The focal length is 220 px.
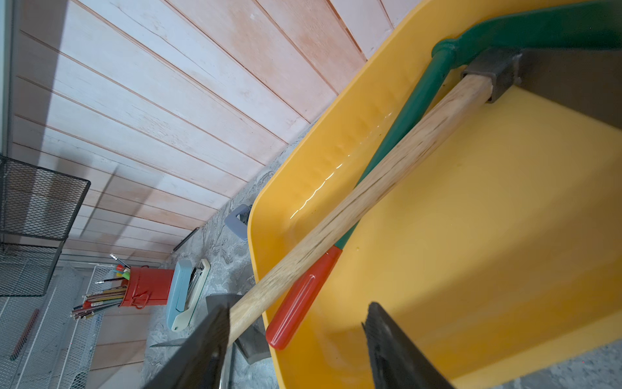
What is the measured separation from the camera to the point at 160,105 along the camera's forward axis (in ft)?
1.154

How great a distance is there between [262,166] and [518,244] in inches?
17.26

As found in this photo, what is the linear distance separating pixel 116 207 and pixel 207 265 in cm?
27.4

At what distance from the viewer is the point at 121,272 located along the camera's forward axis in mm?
555

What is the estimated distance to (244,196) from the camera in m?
0.486

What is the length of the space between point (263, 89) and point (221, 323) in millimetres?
359

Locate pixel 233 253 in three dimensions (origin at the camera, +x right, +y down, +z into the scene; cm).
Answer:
(-16.7, 11.6, 45.7)

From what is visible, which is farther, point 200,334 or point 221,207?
point 221,207

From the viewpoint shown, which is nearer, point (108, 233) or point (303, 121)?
point (303, 121)

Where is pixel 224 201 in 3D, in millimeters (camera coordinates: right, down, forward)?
(-238, 17, 583)

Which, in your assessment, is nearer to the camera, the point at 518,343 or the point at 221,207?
the point at 518,343

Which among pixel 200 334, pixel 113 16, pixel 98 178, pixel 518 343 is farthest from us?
pixel 98 178

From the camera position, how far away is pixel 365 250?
0.265 meters

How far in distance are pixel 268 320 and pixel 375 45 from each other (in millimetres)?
394

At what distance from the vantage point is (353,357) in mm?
238

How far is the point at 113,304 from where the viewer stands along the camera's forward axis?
50.5 centimetres

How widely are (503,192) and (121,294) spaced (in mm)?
750

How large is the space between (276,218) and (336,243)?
0.469 ft

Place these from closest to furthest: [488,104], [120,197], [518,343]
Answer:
[518,343], [488,104], [120,197]

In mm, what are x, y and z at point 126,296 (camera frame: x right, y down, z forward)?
(-463, 238, 521)

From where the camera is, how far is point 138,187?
48.2 cm

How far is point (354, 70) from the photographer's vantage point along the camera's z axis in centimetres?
37.3

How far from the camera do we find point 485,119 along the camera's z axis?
8.71 inches
